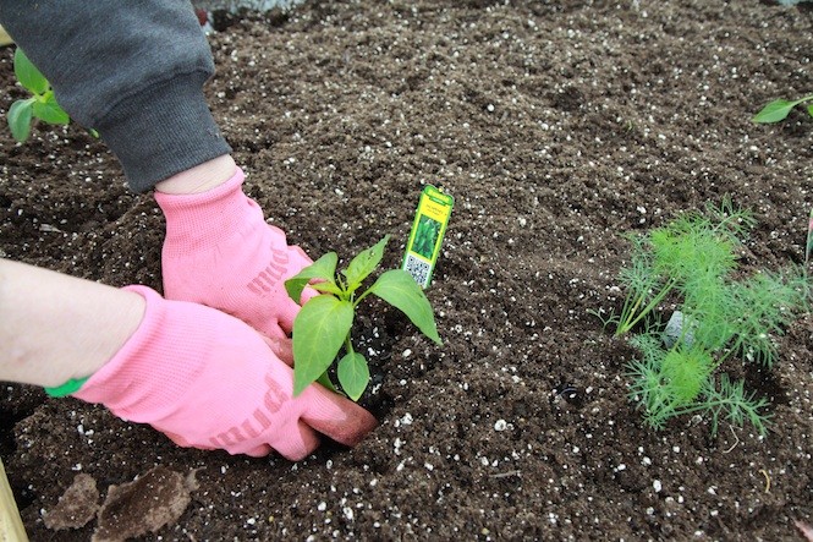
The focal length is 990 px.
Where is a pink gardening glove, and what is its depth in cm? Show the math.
Pixel: (217, 387)
Edge pixels: (116, 355), (366, 433)
Size in the image = √((366 − 116)² + (433 − 355)²) = 262 px
Real size ≈ 18.2 cm
Distance = focal length × real size / size in the image = 990 × 18.2 / 262 = 68.8 cm
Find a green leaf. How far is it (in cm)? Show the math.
Pixel: (318, 337)
Edge pixels: (295, 394), (335, 297)
Size in the image = √((335 − 295)² + (394 − 297)²) = 105 px
Real size ≈ 7.0 cm
Distance = focal length × real size / size in the image = 990 × 7.0 / 105 = 66.0 cm
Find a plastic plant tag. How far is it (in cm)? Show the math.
Pixel: (427, 234)
Edge pixels: (416, 282), (438, 190)
Size in the image = √((438 − 416)² + (282 − 190)²) = 95 px
Real size ≈ 7.1 cm
Distance = focal length × real size / size in the image = 990 × 7.1 / 95 = 74.0 cm
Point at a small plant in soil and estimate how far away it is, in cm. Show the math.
Pixel: (701, 317)
Edge pixels: (693, 412), (710, 207)
Size in the image = √((710 − 693)² + (412 − 207)²) = 206 px
Real size ≈ 15.9 cm
Distance = focal length × real size / size in the image = 990 × 15.9 / 206 = 76.4 cm
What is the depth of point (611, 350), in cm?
79.0
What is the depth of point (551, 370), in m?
0.78
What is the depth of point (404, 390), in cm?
76.8
